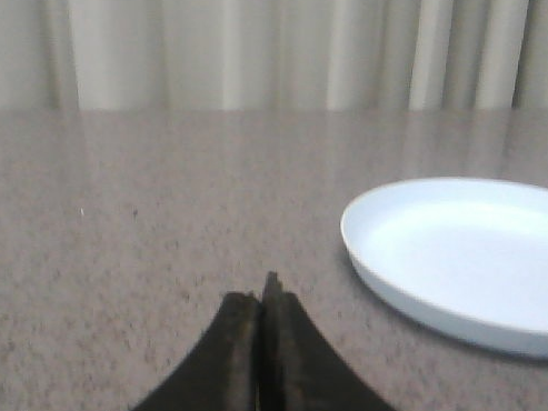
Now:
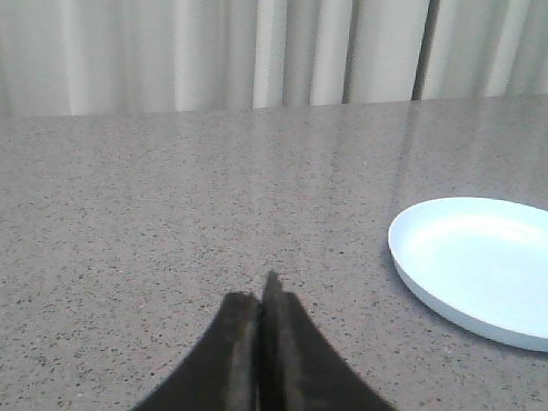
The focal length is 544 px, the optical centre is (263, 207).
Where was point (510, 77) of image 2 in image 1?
out of view
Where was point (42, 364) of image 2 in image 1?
[188, 294]
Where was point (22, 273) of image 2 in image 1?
[173, 221]
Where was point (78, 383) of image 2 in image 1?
hidden
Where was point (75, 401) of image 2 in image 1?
hidden
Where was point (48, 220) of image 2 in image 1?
[200, 184]
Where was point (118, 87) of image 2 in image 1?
[272, 86]
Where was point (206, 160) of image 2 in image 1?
[360, 148]
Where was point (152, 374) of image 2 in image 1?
hidden
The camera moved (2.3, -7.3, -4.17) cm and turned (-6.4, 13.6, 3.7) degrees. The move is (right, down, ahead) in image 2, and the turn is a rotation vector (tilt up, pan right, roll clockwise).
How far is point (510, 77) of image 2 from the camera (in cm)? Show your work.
In image 1: out of view, so can't triangulate
Estimated depth ~ 85.7 cm
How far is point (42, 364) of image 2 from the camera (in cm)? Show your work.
In image 1: (188, 294)
Lens distortion: small
Without the rotation = (188, 294) rotated by (6.4, -13.6, -3.7) degrees = (55, 245)
Parallax in y = 245 - 364 = -119 px
Pixels from centre = 245 - 207 = 38 px
Depth = (focal length * move down - pixels from centre * move ahead) / parallax = (544 * (-7.3) - 38 * (-4.17)) / (-119) = (-3971.2 - (-158.46)) / (-119) = -3812.74 / (-119) = 32.0 cm
